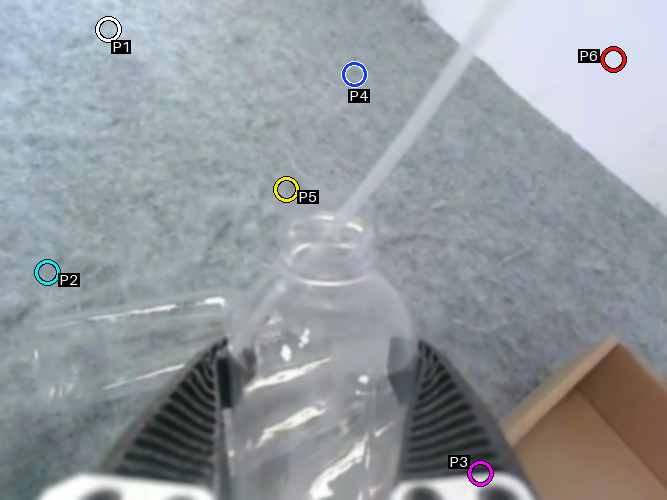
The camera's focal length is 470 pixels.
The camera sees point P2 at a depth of 24.7 cm.
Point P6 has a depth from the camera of 37.0 cm.
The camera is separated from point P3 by 7.9 cm.
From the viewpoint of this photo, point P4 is 38.5 cm away.
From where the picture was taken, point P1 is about 34.7 cm away.
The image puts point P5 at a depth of 30.5 cm.
